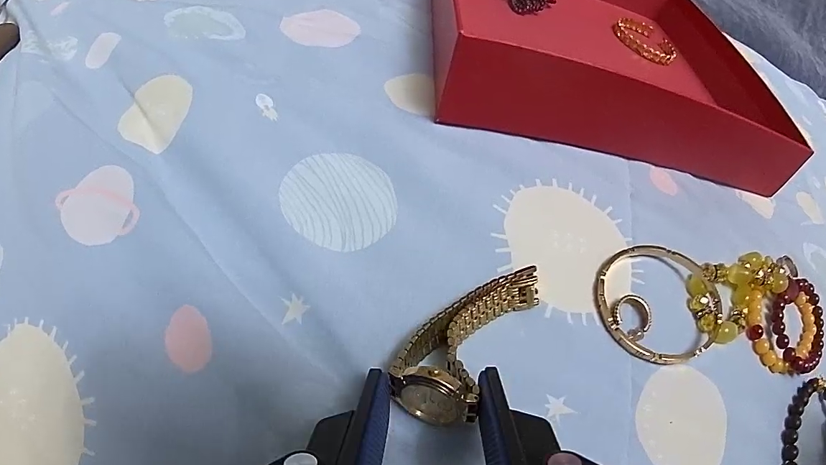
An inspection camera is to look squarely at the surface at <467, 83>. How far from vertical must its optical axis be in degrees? 88°
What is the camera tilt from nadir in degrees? 36°
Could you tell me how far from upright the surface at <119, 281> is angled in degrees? 90°
